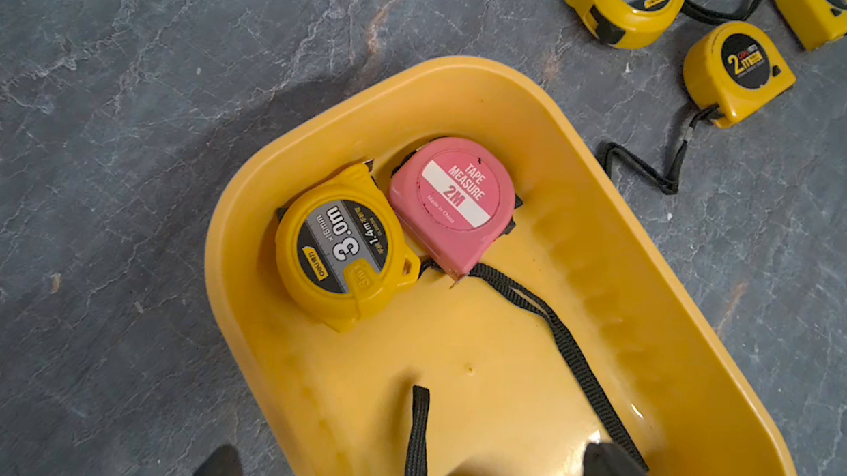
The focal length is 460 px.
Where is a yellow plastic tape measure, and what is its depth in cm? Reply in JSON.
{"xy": [345, 260], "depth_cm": 20.4}
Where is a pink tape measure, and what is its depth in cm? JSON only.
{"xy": [450, 189], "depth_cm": 23.1}
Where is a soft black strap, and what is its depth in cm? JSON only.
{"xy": [514, 292], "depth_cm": 24.3}
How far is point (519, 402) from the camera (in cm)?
23.2
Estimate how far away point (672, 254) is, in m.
0.274
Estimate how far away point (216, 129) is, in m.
0.246
